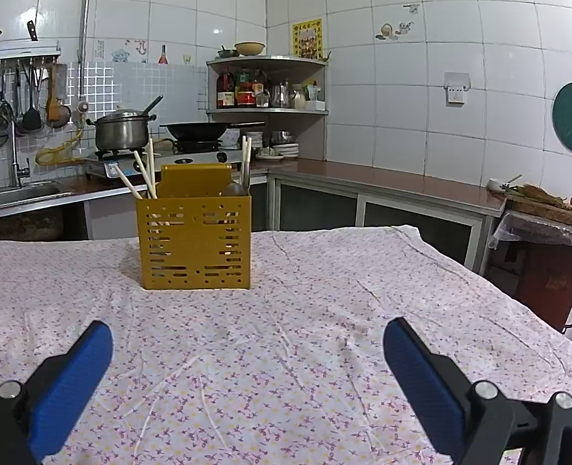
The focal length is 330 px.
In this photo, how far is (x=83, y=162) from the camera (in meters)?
1.410

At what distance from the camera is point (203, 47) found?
1788 mm

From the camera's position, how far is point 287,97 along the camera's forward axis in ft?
6.145

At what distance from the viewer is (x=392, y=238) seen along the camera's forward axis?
0.665m

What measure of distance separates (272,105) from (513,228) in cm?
147.6

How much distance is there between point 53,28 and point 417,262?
5.909 feet

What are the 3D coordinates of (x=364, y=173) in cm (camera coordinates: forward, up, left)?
(160.6, 29.3, -39.5)

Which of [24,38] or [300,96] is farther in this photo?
[300,96]

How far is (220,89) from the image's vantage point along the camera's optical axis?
190.2 centimetres

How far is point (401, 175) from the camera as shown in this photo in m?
1.624

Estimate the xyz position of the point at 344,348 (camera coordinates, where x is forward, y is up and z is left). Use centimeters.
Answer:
(33.2, -12.2, -6.4)

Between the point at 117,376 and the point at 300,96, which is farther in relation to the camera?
the point at 300,96

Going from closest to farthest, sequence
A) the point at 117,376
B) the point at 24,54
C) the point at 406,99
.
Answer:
the point at 117,376 < the point at 24,54 < the point at 406,99

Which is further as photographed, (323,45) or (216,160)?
(323,45)

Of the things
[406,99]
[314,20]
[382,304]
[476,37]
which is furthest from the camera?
[314,20]

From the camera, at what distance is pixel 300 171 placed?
1.570m

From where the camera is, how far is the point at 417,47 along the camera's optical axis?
149.2 centimetres

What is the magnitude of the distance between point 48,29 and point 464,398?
1870mm

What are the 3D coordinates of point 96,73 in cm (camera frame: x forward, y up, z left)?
(134.2, 82.4, 95.3)

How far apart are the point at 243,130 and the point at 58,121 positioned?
114.7 cm

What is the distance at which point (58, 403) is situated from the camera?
58 mm

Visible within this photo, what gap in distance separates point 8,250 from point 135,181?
2.421 feet

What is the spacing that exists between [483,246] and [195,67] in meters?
1.810
